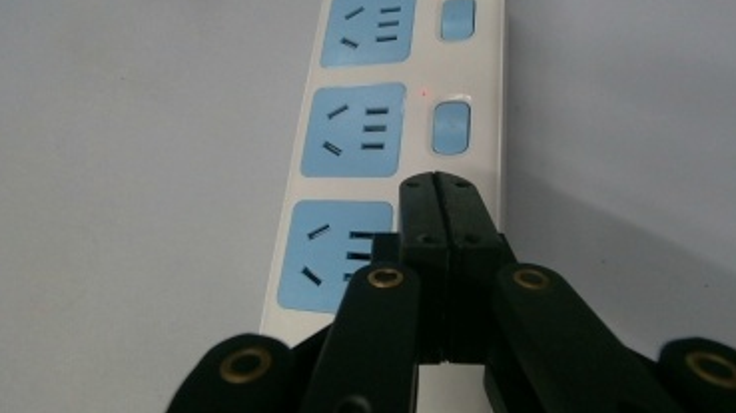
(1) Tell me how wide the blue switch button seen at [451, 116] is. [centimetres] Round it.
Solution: 1 cm
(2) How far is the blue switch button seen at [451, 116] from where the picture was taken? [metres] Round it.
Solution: 0.14 m
